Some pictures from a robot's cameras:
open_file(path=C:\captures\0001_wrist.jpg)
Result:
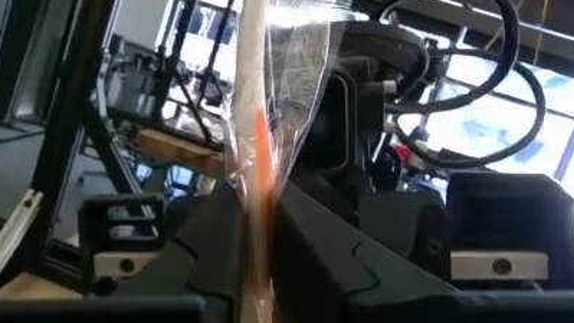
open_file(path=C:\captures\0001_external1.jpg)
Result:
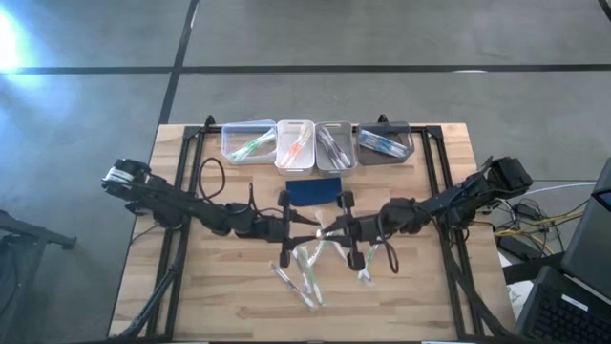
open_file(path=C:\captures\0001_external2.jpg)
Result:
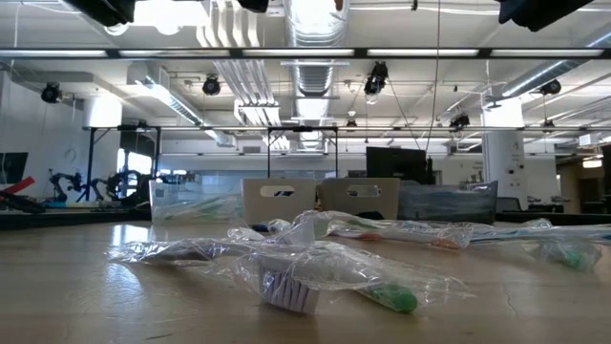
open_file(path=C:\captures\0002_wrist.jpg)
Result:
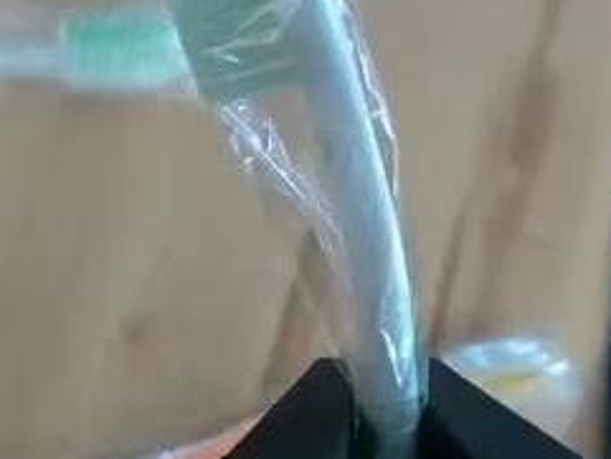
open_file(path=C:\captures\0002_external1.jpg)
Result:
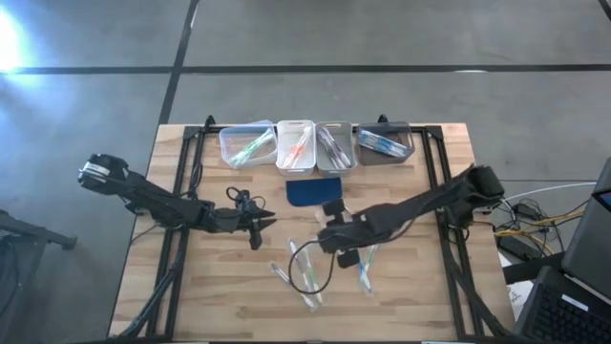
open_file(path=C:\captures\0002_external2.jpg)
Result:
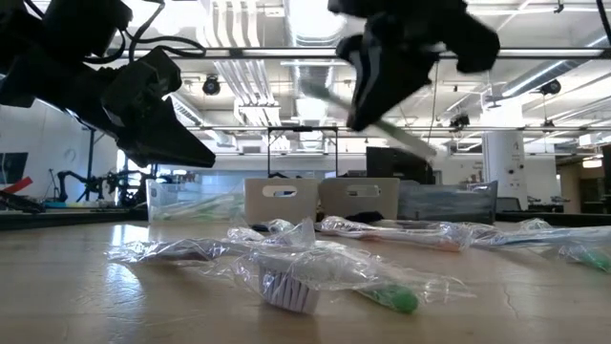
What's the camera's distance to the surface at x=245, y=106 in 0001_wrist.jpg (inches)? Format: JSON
{"answer_in": 4.1}
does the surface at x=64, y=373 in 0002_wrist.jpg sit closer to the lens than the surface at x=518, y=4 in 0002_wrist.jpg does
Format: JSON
{"answer": true}
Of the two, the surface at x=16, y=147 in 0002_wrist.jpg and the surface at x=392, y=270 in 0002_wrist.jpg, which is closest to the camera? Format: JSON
{"answer": "surface at x=392, y=270 in 0002_wrist.jpg"}
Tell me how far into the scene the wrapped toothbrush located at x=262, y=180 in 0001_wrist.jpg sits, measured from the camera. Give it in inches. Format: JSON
{"answer_in": 4.0}
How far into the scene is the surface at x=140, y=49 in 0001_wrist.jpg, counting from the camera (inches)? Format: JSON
{"answer_in": 91.5}
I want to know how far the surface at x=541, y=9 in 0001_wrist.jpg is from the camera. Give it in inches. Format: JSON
{"answer_in": 159.9}
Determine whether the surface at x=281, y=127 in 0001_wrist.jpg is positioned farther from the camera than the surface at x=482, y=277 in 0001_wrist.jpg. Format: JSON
{"answer": false}
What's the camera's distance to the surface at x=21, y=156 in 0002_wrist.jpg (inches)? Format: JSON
{"answer_in": 7.6}
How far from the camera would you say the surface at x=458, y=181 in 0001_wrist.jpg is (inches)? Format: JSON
{"answer_in": 7.2}
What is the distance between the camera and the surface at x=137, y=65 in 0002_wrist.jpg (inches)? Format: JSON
{"answer_in": 7.6}
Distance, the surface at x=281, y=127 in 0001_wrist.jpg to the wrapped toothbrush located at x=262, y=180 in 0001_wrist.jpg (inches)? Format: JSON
{"answer_in": 0.5}
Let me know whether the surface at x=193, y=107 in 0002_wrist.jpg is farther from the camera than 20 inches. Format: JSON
{"answer": false}
